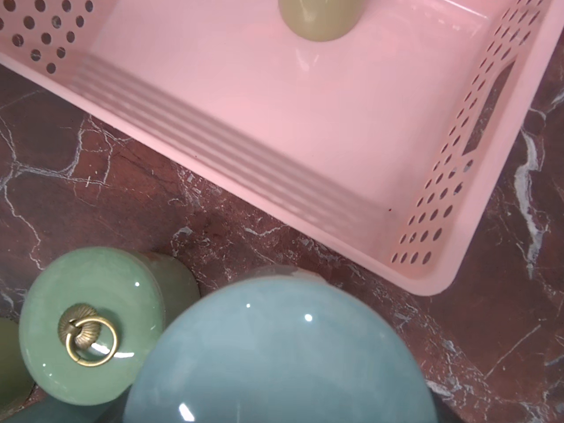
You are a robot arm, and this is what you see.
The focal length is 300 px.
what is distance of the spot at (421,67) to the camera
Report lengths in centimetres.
It's about 27.1 centimetres away.
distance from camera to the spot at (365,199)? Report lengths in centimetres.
I'd estimate 25.3 centimetres.
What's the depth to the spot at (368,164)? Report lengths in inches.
Depth: 10.2 inches.
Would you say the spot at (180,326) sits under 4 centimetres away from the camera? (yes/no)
no
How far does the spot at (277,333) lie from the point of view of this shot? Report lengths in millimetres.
It's roughly 69 millimetres from the lens.
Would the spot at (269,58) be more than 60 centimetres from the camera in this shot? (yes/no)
no
